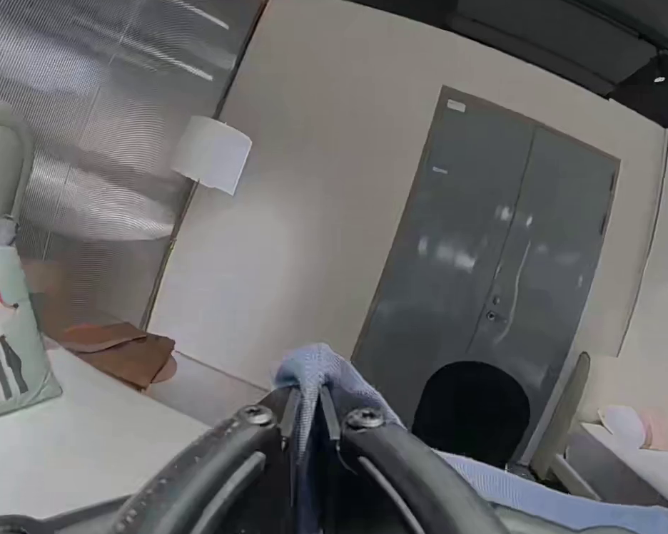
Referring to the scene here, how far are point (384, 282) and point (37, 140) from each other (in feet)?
6.609

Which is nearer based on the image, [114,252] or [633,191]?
[114,252]

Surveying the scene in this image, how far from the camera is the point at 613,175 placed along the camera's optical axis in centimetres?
243.9

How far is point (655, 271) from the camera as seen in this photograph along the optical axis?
7.989 feet

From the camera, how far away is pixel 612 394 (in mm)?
2296

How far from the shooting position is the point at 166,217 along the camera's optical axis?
2301 mm

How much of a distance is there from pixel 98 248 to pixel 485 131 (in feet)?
7.887

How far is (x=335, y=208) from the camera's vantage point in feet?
8.203

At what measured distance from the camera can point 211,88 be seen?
225.6 centimetres

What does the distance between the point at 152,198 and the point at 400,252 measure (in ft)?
4.950

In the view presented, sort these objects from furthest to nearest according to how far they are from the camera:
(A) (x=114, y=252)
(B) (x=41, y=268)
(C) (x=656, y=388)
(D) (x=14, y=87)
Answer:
(C) (x=656, y=388), (A) (x=114, y=252), (B) (x=41, y=268), (D) (x=14, y=87)

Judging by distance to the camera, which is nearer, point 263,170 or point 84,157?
point 84,157

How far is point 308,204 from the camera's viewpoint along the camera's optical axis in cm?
250.2

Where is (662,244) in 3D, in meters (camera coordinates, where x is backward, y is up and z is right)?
(-2.423, 0.101, 2.484)

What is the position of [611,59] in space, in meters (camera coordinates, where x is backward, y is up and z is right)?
(-1.979, 1.275, 1.814)

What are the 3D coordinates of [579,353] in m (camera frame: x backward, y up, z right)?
(-2.491, -0.644, 1.715)

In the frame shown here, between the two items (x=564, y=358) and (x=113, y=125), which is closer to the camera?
(x=113, y=125)

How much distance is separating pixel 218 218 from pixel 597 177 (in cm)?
263.3

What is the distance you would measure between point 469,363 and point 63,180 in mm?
1882

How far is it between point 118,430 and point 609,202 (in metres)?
3.064

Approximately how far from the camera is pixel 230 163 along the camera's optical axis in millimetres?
1816

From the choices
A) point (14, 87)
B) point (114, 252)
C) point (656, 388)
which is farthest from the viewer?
point (656, 388)

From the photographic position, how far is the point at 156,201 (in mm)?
2123
